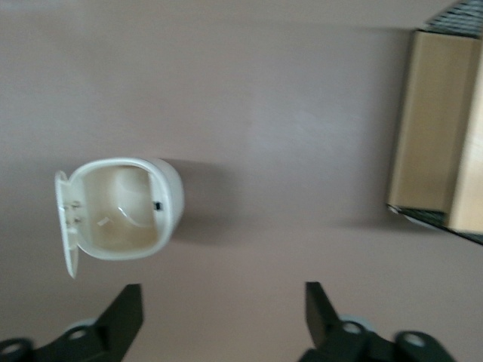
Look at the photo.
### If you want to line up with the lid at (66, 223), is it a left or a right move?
Left.

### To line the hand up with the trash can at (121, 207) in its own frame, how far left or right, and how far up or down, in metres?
0.188 metres left, then 0.027 metres down.

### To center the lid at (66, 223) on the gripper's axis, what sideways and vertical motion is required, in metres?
0.216 metres left, then 0.026 metres down.

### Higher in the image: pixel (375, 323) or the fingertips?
The fingertips.

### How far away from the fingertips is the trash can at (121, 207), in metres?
0.357 metres.

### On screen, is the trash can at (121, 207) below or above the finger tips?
Above.

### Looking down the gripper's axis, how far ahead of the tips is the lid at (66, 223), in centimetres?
20.5 centimetres.

